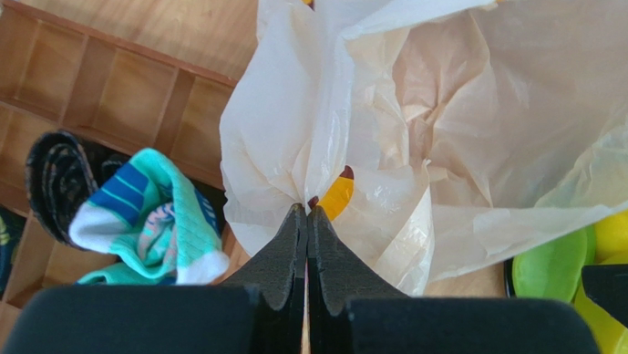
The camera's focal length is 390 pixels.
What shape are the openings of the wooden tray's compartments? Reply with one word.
Rectangular

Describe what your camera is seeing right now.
My dark gripper is at a crumpled whitish plastic bag on a wooden surface, with a wooden compartment tray holding rolled fabric items to the left and green and yellow objects to the right.

Which one is closer to the lens, the plastic bag at (463, 108) or the spot at pixel (334, 10), in this image? Tell me briefly.
The spot at pixel (334, 10) sits closer.

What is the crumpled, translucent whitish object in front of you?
A plastic bag

